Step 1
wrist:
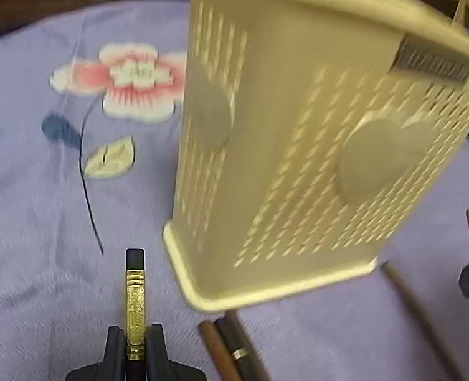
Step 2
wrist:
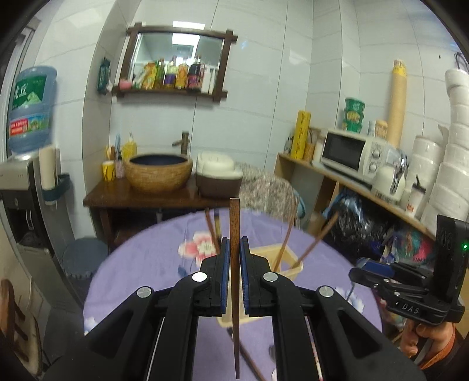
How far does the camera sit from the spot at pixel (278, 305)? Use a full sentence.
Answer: From the lens, the spot at pixel (278, 305) is about 60 mm away.
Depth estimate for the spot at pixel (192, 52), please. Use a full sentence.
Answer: The picture puts the spot at pixel (192, 52) at a depth of 914 mm.
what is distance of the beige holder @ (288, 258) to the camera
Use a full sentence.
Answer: From the lens, the beige holder @ (288, 258) is about 322 mm away.
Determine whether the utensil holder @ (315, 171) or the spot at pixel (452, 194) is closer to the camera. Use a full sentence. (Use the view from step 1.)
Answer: Weighing the utensil holder @ (315, 171) against the spot at pixel (452, 194) for camera distance, the nearer is the utensil holder @ (315, 171).
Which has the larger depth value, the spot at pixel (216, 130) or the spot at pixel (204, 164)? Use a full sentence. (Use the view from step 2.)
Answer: Looking at the spot at pixel (216, 130) and the spot at pixel (204, 164), the one further back is the spot at pixel (216, 130).
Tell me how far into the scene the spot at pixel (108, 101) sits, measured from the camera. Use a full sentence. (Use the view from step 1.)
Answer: From where the picture was taken, the spot at pixel (108, 101) is about 313 mm away.
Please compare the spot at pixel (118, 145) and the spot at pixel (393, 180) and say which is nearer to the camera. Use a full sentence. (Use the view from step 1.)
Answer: Comparing how far the spot at pixel (118, 145) and the spot at pixel (393, 180) are from the camera, the nearer is the spot at pixel (393, 180).
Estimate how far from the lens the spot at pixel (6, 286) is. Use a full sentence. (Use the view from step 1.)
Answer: The distance between the camera and the spot at pixel (6, 286) comes out to 165 mm.
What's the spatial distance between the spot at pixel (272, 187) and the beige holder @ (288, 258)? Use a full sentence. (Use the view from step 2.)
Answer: The spot at pixel (272, 187) and the beige holder @ (288, 258) sit about 665 mm from each other.
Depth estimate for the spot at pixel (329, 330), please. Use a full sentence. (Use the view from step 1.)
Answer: The spot at pixel (329, 330) lies at roughly 201 mm from the camera.
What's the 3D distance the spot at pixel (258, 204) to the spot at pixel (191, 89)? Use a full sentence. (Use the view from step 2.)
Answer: In the real scene, the spot at pixel (258, 204) and the spot at pixel (191, 89) are separated by 796 mm, point to point.
